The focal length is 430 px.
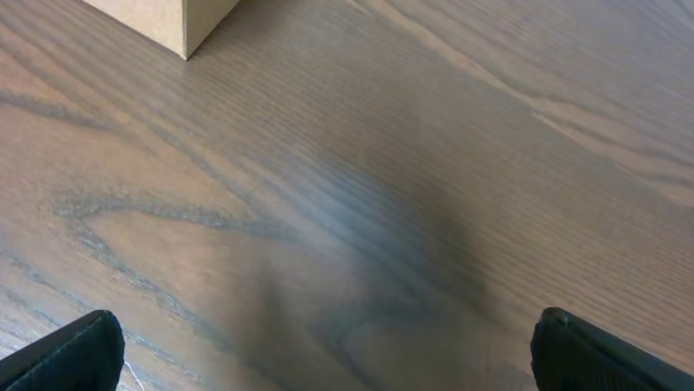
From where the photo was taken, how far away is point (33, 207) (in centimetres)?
19.3

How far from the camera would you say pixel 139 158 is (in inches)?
8.58

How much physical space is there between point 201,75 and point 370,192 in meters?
0.123

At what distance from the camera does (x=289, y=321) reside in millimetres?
212

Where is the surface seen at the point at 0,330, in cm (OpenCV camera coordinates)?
(-14.8, 5.8, 17.2)

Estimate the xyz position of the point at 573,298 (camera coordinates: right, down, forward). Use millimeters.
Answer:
(140, 64, 271)

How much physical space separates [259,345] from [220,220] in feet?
0.217

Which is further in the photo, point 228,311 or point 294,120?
point 294,120

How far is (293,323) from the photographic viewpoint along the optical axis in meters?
0.212

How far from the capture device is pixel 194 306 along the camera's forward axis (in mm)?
200

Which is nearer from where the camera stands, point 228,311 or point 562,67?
point 228,311

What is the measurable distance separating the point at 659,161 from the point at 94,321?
1.321 ft

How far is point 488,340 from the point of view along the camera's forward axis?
9.53 inches

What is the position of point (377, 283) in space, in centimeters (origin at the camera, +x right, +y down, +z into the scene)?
(1.6, 4.8, 23.4)

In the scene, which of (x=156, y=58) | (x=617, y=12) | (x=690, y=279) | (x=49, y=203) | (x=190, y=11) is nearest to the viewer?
(x=49, y=203)

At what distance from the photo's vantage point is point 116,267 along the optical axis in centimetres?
19.5

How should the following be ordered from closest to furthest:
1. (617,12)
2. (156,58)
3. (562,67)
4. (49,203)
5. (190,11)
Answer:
(49,203) → (190,11) → (156,58) → (562,67) → (617,12)

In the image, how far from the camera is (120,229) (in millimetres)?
202

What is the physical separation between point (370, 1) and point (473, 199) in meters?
0.166

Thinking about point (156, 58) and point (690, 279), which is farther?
point (690, 279)

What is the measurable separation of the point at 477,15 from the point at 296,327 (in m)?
0.287

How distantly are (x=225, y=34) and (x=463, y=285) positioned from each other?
213 mm

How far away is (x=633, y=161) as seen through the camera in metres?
0.338
